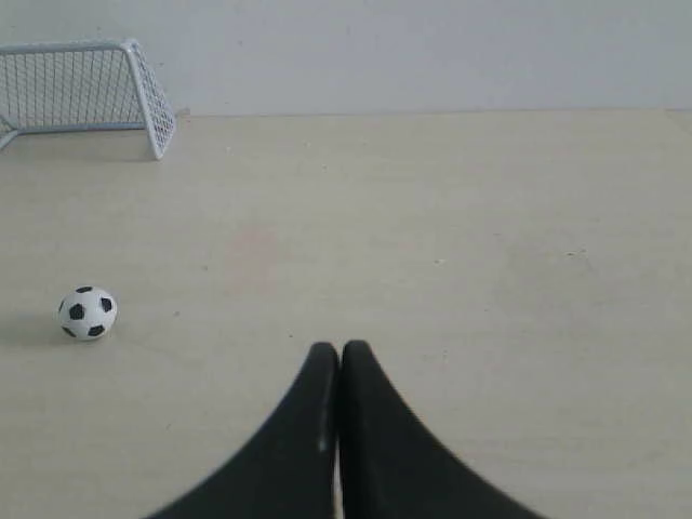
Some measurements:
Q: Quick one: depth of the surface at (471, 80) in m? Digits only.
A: 0.638
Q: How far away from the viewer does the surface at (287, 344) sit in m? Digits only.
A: 0.358
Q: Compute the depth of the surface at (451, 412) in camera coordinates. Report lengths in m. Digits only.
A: 0.311
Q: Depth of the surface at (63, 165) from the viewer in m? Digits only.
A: 0.579
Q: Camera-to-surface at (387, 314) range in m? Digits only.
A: 0.379
